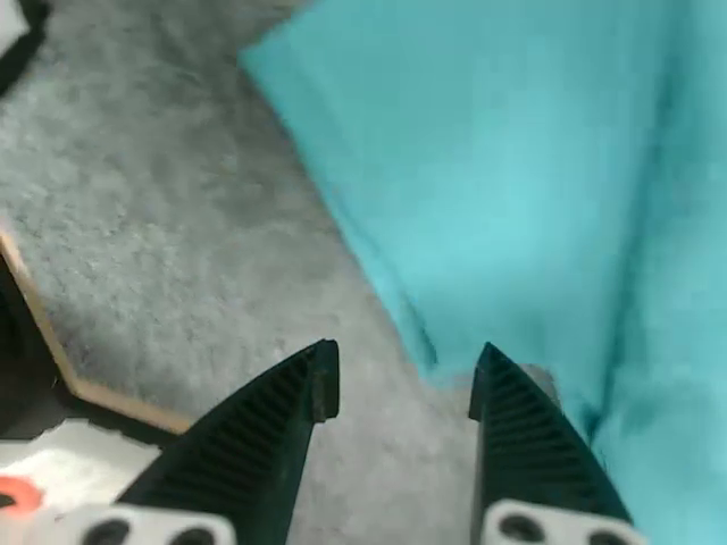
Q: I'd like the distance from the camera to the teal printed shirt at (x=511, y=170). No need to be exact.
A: 15 centimetres
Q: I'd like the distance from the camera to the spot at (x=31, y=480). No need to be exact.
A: 21 centimetres
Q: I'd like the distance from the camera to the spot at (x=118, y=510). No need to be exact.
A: 7 centimetres
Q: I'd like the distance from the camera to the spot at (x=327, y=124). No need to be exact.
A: 14 centimetres
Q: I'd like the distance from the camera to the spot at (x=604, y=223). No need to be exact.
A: 15 centimetres
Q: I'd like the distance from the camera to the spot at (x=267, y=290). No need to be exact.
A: 17 centimetres
